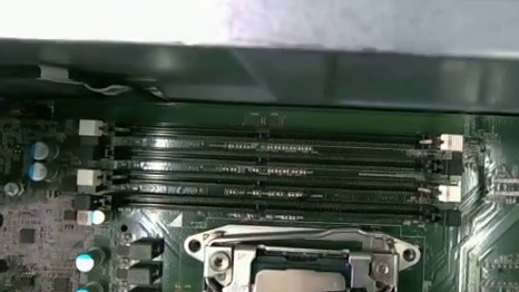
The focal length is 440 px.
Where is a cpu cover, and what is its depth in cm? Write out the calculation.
Position in the image: (302, 250)
Endpoints: (202, 291), (398, 283)
Apparent size = √((398 - 202)² + (291 - 283)²) = 196 px
Actual size ≈ 8.4 cm
Depth = focal length × actual size / apparent size = 440 × 8.4 / 196 = 18.9 cm
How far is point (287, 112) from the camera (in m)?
0.193
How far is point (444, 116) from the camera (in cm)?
19.1
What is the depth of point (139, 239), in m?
0.193
